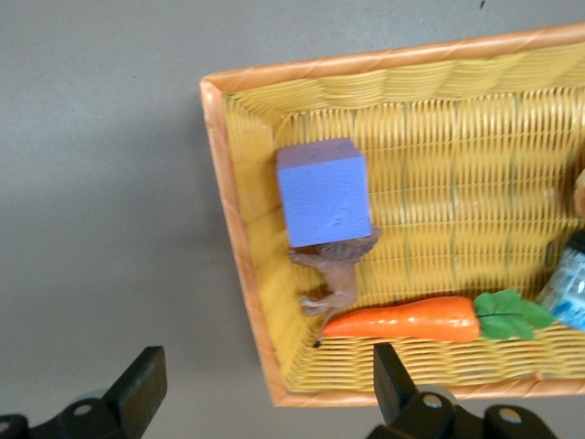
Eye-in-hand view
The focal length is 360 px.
Trimming the picture from its right side, which would disappear sooner: the brown figurine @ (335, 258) or the carrot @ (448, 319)? the carrot
In which direction, left or right, would the carrot travel across the frame if it were brought toward the middle? left
Sorting the image centre and the yellow tray @ (468, 128) by x ascending, which comes first, the object or the centre? the centre
If one sentence says the yellow tray @ (468, 128) is not left of centre and another says the yellow tray @ (468, 128) is not right of centre, which sentence is correct, the first or the second? the first
